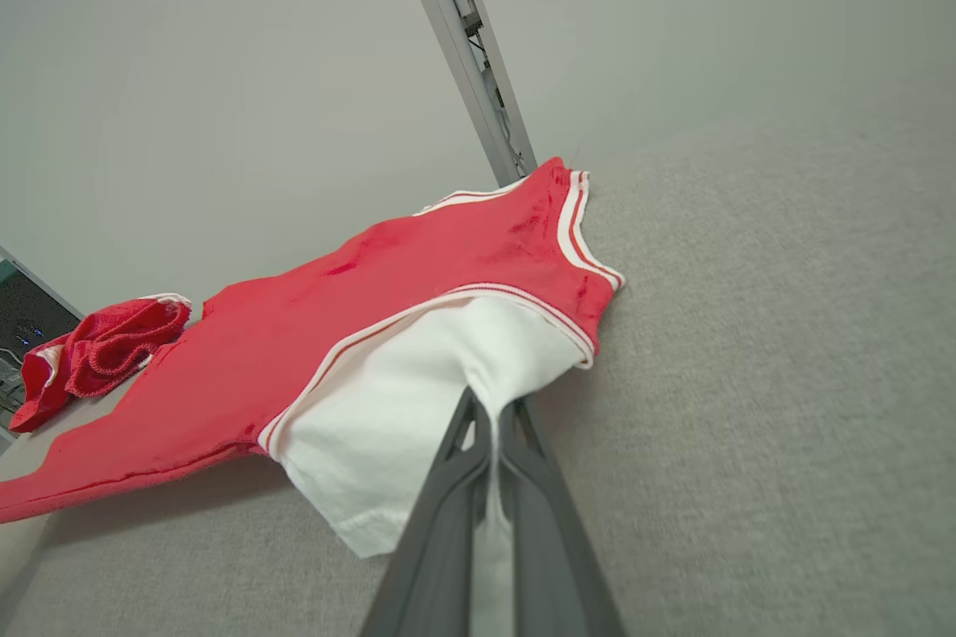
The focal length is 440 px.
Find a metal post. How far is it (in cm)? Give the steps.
Position in the image: (481, 88)
Endpoints: (461, 93), (507, 74)
Apparent span = sqrt((507 - 461)^2 + (93 - 74)^2) = 50 px
Physical span ≈ 6.8 cm
Distance = focal length * physical span / apparent span = 440 * 6.8 / 50 = 59.8 cm
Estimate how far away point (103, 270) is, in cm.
85.6
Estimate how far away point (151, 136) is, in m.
0.675
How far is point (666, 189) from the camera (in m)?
0.292
